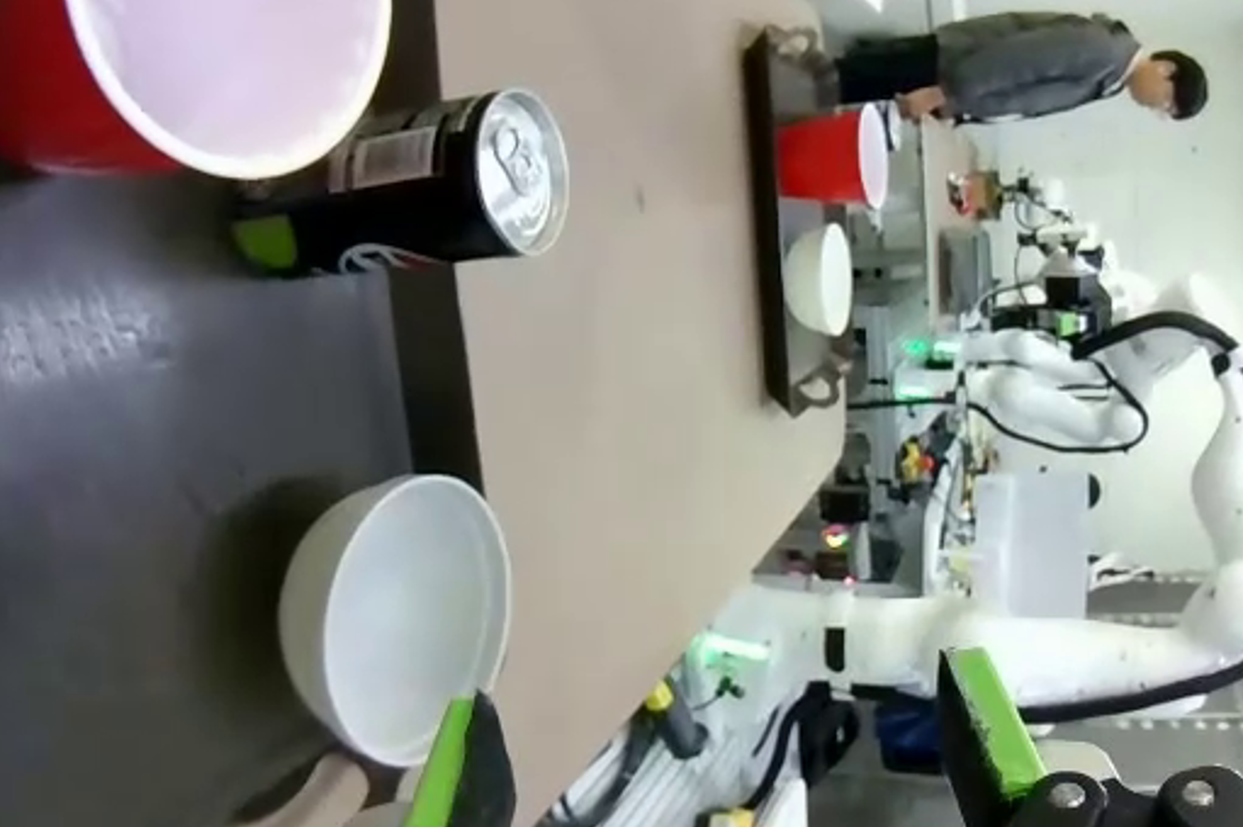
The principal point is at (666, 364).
Query: pos of the cup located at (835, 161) relative to cam, x right, y down, z forward, in inches
Result: [6.9, -8.3, 35.0]
